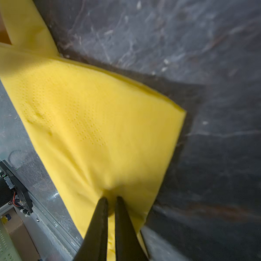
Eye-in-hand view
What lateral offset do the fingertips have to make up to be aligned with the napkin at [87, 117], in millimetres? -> left by 11 mm
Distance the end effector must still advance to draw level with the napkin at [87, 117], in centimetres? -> 0.8 cm
